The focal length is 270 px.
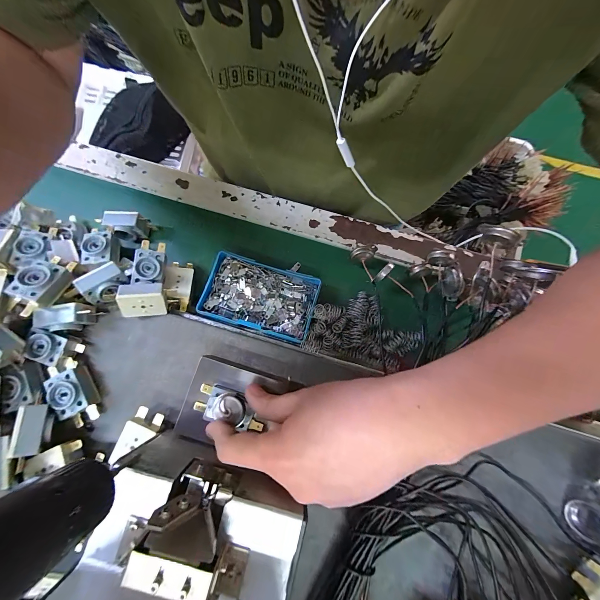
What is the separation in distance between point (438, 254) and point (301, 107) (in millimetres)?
198

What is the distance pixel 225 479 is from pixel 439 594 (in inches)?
8.61

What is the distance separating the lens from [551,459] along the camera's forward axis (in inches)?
10.03

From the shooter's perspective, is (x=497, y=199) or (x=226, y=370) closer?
(x=226, y=370)

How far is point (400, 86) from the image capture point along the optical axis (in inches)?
7.82

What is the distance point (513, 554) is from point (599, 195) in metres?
0.698

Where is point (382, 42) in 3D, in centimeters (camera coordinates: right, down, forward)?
(5.3, -16.7, 17.4)

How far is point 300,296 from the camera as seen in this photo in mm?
295

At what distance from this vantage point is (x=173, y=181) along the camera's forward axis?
0.326 metres

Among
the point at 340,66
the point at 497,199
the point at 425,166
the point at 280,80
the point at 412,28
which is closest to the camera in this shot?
the point at 412,28

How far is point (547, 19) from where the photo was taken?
146mm

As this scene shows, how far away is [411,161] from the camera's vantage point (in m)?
0.272

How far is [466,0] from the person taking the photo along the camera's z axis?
5.85 inches

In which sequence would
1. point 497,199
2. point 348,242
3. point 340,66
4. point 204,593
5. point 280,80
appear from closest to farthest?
point 204,593 → point 340,66 → point 280,80 → point 348,242 → point 497,199

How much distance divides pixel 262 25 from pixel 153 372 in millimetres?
298

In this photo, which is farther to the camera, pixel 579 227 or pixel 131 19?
pixel 579 227

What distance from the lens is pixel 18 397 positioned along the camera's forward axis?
0.761 ft

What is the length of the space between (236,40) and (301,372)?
279 millimetres

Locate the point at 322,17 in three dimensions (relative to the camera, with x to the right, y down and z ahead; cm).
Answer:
(1.5, -18.8, 17.9)

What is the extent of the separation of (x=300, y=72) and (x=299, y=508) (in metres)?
0.332

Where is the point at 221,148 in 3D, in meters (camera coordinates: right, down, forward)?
(-0.099, -0.192, 0.339)

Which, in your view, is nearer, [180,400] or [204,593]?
[204,593]

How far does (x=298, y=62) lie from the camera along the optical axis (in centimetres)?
21.5
